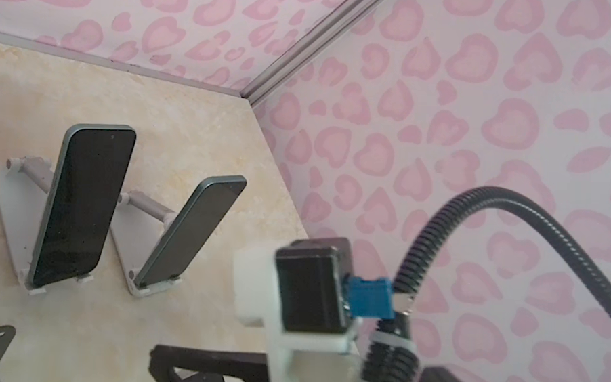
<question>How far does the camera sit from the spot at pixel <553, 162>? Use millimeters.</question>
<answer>717 mm, roughly.</answer>
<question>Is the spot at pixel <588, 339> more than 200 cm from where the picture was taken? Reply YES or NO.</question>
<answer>NO</answer>
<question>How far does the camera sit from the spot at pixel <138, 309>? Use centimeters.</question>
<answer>About 47.8 cm from the camera.</answer>
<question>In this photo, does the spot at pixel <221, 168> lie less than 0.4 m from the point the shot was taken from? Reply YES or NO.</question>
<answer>NO</answer>
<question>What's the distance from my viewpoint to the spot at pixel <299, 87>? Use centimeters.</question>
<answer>90.6 cm from the camera.</answer>
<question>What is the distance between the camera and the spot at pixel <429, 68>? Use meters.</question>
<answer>The depth is 0.783 m.</answer>
